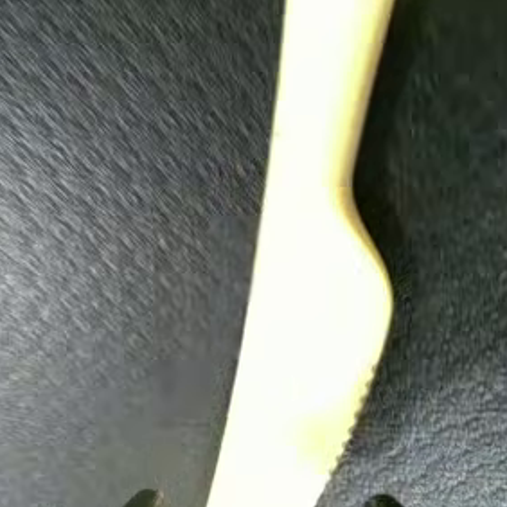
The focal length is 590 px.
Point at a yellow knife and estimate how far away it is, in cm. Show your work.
Location: (304, 293)
Edges: (250, 287), (392, 311)
Size in pixels = sqrt((392 - 250)**2 + (311 - 287)**2) = 144 px
Real size ~ 2.4 cm
Depth = focal length * real size / size in pixels = 590 * 2.4 / 144 = 9.8 cm
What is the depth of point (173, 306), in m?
0.108
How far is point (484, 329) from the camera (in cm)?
9.7
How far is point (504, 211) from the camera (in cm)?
8.9
